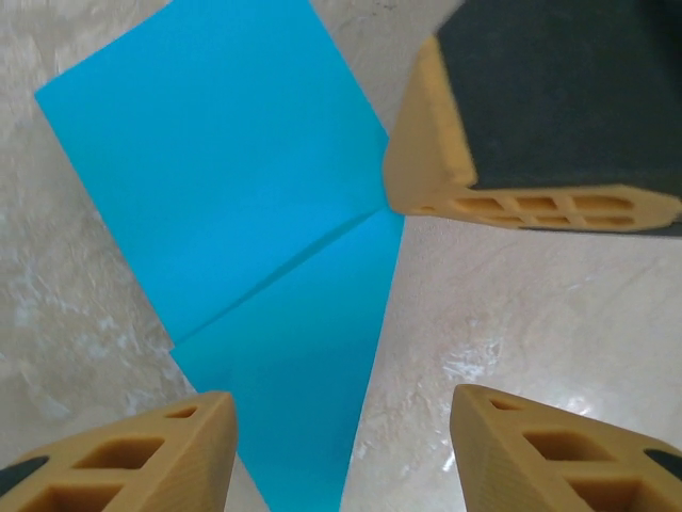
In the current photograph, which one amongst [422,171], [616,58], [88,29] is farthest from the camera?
[88,29]

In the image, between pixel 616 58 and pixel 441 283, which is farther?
pixel 441 283

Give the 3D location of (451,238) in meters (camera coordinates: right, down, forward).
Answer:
(0.051, -0.007, 0.184)

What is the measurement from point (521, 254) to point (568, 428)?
125 millimetres

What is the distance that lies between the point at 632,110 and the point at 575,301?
0.14 m

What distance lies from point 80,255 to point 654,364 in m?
0.25

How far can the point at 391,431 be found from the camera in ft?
0.53

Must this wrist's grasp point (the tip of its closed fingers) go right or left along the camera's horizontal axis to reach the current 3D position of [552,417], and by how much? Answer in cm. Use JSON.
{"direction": "right", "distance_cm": 3.8}

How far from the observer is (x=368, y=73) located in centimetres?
20.4

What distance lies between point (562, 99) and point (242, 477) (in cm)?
15.6

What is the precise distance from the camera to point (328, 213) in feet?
0.41

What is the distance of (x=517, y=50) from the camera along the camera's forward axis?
7.6 centimetres

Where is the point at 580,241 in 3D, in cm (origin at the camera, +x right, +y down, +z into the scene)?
(11.1, -0.5, 18.8)

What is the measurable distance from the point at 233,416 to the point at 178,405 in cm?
1.5

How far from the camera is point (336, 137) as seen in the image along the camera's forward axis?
0.12 metres

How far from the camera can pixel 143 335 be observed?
164 millimetres

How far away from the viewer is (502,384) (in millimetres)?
169

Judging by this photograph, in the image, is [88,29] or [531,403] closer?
[531,403]

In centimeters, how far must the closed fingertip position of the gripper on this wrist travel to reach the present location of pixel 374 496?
8.4

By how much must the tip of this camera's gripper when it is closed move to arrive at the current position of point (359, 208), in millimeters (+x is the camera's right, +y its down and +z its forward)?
(6, -48, 30)

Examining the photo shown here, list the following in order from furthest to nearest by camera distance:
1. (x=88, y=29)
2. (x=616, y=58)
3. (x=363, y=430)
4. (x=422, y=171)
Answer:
1. (x=88, y=29)
2. (x=363, y=430)
3. (x=422, y=171)
4. (x=616, y=58)

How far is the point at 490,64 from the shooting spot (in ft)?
0.26

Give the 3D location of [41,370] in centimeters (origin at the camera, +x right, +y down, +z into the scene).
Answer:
(-11.4, 4.5, 15.8)

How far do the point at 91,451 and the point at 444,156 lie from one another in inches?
3.19

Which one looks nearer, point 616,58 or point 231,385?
point 616,58

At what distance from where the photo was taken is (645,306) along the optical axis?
7.17 inches

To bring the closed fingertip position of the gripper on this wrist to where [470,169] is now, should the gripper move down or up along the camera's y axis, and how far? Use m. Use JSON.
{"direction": "up", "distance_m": 0.050}
